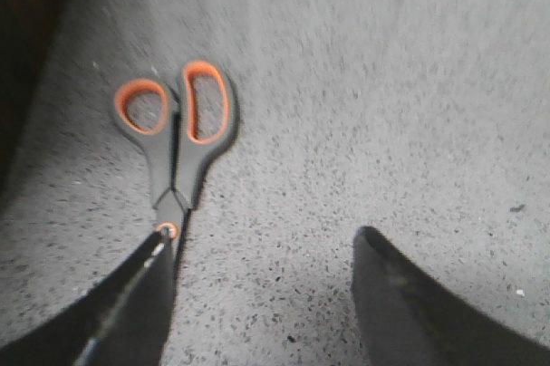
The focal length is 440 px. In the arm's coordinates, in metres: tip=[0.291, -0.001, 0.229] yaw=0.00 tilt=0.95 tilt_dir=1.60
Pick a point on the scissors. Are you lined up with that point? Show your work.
Scissors: pixel (180, 157)
Spot straight below the gripper: (276, 341)
Error right in the picture ≈ -0.051 m
Error up in the picture ≈ 0.096 m
Picture right, in the arm's axes = (cos(yaw), sin(yaw)) = (cos(0.00), sin(0.00)) = (1.000, 0.000)
Picture up, in the arm's axes = (-sin(yaw), cos(yaw)) = (0.000, 1.000)
Move = error right × picture right + error up × picture up = -0.051 × (1.000, 0.000) + 0.096 × (0.000, 1.000) = (-0.051, 0.096) m
New position = tip + move = (0.291, -0.001) + (-0.051, 0.096) = (0.240, 0.095) m
Distance to move = √((-0.051)² + 0.096²) = 0.109 m
Lined up (within 0.02 m)? 0.109 ≥ 0.02, so no
